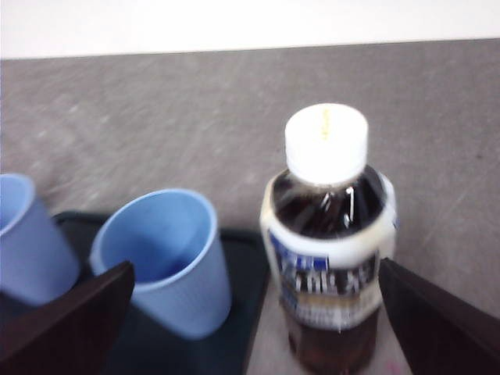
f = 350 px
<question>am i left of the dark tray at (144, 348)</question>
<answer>no</answer>
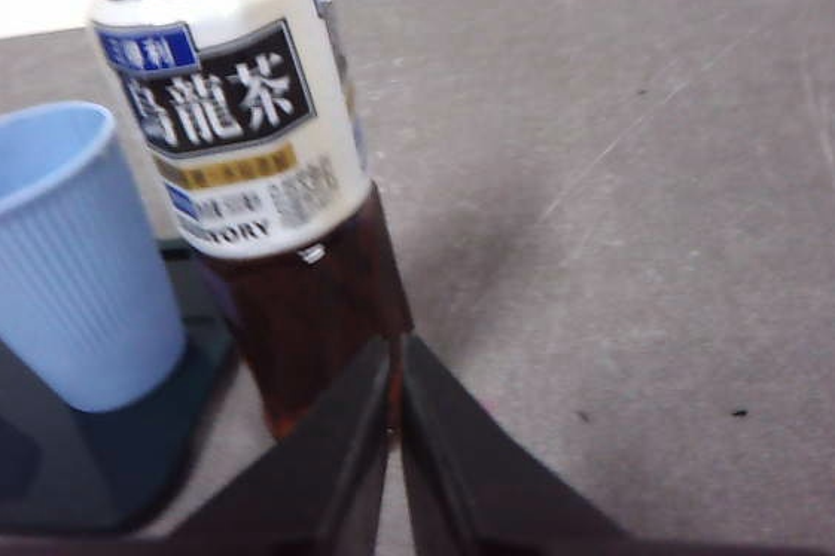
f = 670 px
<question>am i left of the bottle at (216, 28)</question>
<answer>no</answer>
